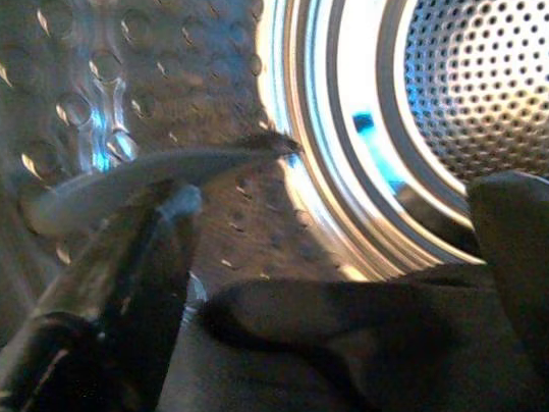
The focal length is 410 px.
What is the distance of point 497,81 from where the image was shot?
427 mm

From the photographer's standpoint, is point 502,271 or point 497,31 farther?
point 497,31

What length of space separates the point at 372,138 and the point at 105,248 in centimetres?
43.7

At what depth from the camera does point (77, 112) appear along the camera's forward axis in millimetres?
271

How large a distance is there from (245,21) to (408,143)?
0.728ft

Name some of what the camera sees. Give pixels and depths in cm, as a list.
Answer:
- drum (508,86): 42.4 cm

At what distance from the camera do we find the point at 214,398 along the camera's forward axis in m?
0.077

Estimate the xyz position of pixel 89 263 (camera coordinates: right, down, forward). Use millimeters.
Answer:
(-28, 9, 62)

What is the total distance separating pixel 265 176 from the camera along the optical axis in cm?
44.2

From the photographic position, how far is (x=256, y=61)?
1.425ft

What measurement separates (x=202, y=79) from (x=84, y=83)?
13.5 cm

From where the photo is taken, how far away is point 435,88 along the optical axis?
451mm

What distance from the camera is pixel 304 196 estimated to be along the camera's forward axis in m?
0.463

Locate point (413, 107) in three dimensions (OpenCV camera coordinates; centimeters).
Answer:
(15.6, -11.1, 46.2)

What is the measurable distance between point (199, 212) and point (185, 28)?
305 millimetres

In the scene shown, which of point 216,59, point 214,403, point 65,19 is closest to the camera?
point 214,403

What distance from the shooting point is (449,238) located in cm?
45.9
